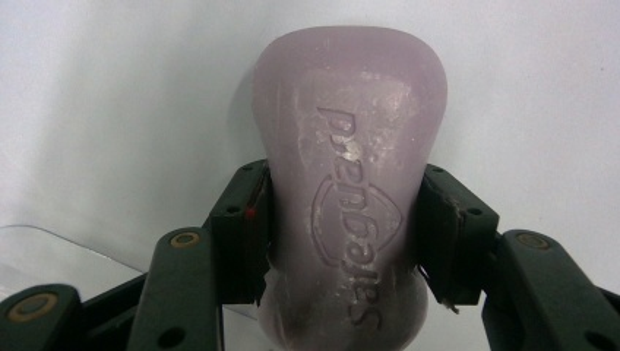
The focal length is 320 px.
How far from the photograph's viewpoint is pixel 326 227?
0.079 metres

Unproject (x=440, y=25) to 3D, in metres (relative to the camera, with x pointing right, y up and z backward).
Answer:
(0.041, 0.047, -0.098)

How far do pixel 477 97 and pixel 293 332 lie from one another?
9.1 cm

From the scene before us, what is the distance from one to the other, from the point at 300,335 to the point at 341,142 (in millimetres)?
51

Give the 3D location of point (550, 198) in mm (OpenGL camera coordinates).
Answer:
(83, -8, -109)

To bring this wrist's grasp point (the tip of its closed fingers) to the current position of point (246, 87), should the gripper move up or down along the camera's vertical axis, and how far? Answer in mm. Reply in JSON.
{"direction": "up", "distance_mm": 36}

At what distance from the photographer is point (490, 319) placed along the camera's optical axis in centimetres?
7.0

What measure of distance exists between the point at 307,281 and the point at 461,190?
0.045m

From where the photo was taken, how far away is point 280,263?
0.085 m

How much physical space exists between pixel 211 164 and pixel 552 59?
0.115m

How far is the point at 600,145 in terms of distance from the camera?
105 mm

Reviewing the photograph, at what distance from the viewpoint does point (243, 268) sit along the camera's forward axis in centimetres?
7.2

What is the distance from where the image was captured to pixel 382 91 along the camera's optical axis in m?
0.075

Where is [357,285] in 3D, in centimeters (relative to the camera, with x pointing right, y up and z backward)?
(1.2, -2.8, -7.9)

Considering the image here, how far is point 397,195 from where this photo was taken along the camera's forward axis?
7.9cm

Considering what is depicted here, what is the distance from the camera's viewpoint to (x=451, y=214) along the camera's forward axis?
0.073 metres

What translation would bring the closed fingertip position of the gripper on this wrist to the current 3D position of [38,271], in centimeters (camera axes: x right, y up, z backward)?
(-10.9, -2.7, -0.2)

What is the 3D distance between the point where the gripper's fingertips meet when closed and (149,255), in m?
0.071

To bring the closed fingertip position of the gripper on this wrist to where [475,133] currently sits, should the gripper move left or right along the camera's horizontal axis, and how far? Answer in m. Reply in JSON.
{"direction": "right", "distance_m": 0.045}

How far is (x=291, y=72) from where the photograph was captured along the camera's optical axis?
0.251ft

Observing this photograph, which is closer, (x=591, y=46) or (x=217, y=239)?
(x=217, y=239)

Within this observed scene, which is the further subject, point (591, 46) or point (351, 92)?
point (591, 46)

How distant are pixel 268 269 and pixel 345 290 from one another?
0.072 ft

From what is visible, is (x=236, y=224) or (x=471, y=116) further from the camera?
(x=471, y=116)

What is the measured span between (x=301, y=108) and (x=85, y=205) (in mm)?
88
